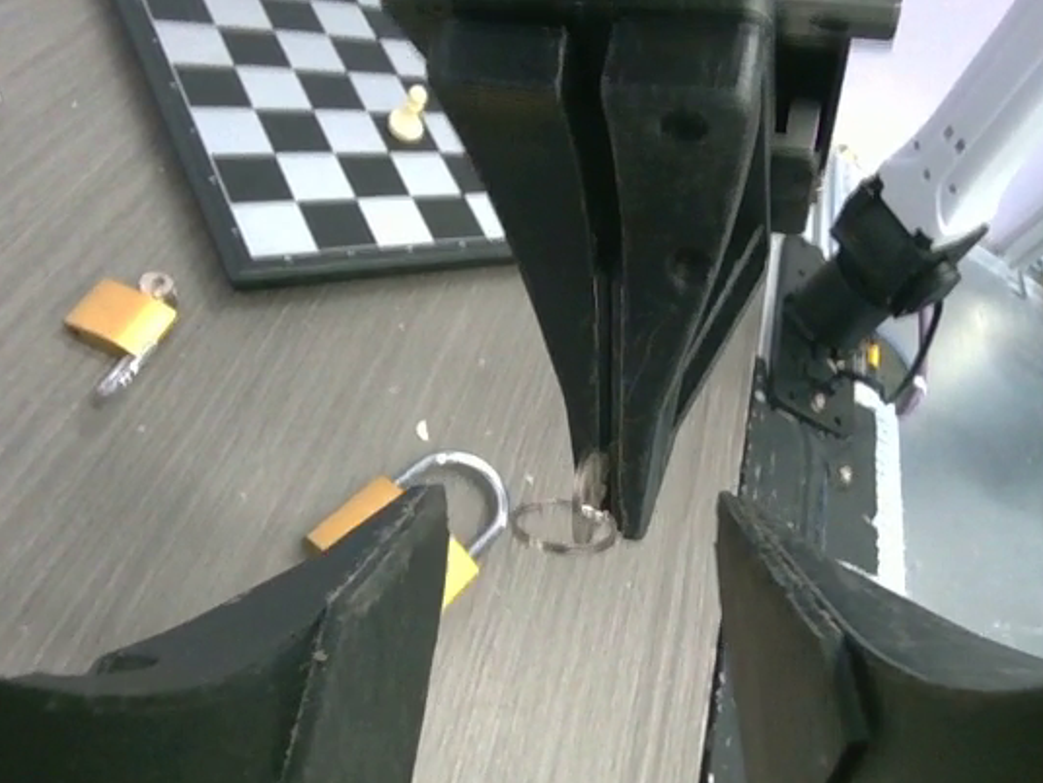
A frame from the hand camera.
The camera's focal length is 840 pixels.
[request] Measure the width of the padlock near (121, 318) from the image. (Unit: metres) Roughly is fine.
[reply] approx. 0.04 metres
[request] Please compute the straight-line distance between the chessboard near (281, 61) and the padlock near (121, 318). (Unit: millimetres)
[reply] approx. 218 millimetres
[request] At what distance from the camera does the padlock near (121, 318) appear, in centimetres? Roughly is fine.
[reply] approx. 39 centimetres
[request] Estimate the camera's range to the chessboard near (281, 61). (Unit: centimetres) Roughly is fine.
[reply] approx. 52 centimetres
